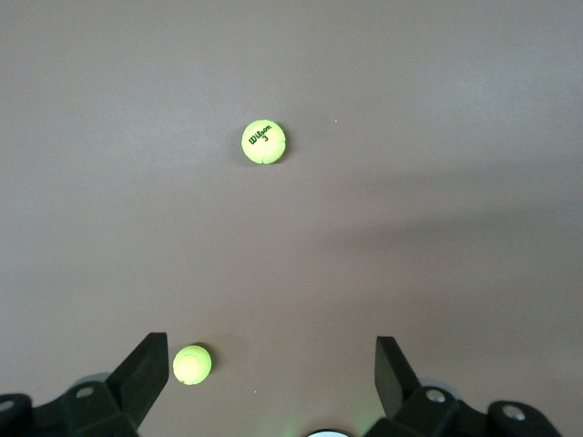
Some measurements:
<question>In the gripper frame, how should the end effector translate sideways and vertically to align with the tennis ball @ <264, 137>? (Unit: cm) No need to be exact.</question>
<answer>Left by 4cm, up by 16cm.</answer>
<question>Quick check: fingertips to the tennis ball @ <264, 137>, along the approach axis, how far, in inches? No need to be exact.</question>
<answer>15in.</answer>
